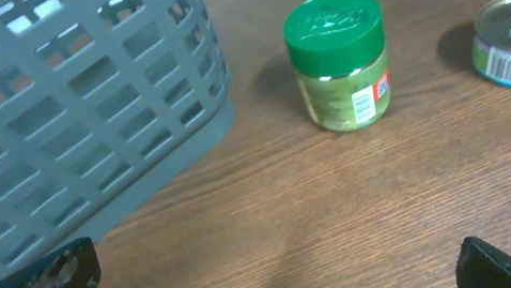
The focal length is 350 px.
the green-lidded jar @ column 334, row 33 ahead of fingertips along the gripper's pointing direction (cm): 15.4
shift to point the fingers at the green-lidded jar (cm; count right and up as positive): [+3.3, +3.4]
